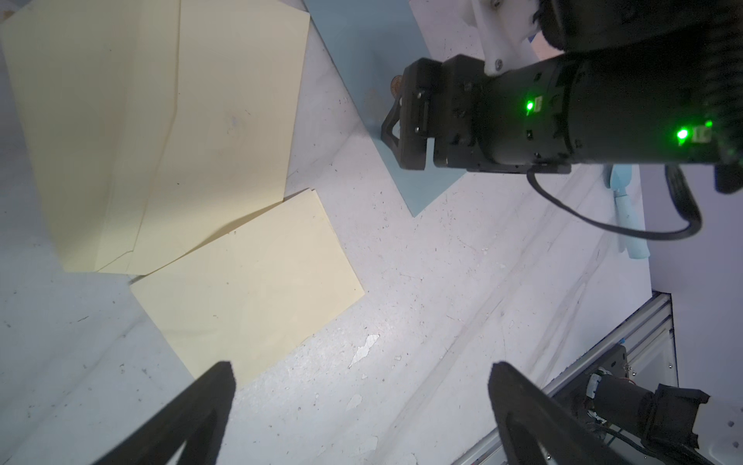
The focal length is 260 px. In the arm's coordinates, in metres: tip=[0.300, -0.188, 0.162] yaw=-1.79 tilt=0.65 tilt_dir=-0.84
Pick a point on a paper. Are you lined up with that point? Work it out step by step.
Paper: at (241, 299)
Where the gripper would land if lowered straight down: (297, 299)
Error right in the picture ≈ -0.044 m
Error up in the picture ≈ 0.005 m
Picture right, in the arm's axes = (cos(yaw), sin(yaw)) = (cos(-1.79), sin(-1.79)) = (-0.217, -0.976)
Picture up, in the arm's axes = (-sin(yaw), cos(yaw)) = (0.976, -0.217)
Move = error right × picture right + error up × picture up = -0.044 × (-0.217, -0.976) + 0.005 × (0.976, -0.217) = (0.014, 0.042) m
New position = tip + move = (0.300, -0.188) + (0.014, 0.042) = (0.314, -0.146) m
Distance to move = √(0.014² + 0.042²) = 0.044 m
Lined up (within 0.02 m)? 0.044 ≥ 0.02, so no
